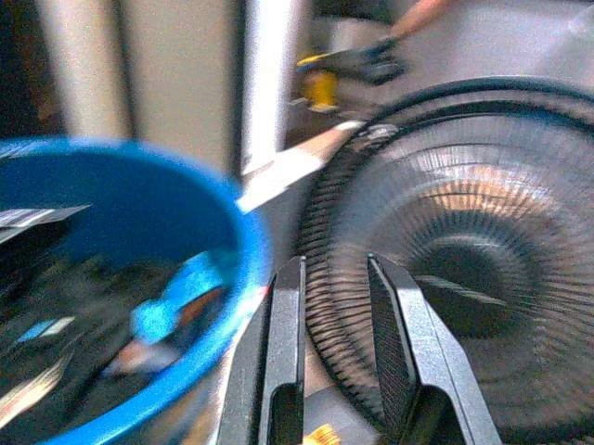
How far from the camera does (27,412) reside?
0.879 ft

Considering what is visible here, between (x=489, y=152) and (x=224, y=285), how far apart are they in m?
0.263

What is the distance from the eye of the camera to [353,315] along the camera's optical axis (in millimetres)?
397

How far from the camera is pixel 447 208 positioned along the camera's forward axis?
334 millimetres

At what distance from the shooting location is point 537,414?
1.018 feet

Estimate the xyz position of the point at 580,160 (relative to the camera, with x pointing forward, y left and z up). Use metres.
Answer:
(0.286, -0.216, 0.043)

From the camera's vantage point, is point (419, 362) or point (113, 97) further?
point (113, 97)

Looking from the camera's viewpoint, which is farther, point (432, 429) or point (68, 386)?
point (68, 386)

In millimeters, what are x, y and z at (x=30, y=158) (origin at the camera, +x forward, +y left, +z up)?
(349, 248, 55)

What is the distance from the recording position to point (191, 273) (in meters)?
0.367

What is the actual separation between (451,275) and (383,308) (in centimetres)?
26.1

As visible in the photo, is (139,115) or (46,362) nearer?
(46,362)

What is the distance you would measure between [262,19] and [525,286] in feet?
3.314

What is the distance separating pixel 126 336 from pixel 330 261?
20.5 cm

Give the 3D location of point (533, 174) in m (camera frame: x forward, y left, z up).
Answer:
(0.305, -0.192, 0.034)

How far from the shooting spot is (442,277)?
1.080 feet

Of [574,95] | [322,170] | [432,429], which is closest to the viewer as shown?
[432,429]

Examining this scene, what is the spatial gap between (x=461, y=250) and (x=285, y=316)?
0.933 ft

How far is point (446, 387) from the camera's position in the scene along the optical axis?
67 mm

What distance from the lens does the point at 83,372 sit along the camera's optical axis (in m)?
0.297

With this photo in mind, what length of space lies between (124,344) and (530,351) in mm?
342

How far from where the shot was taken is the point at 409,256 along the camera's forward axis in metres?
0.349

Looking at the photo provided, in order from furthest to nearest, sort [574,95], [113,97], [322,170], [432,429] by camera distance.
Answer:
[113,97] → [322,170] → [574,95] → [432,429]
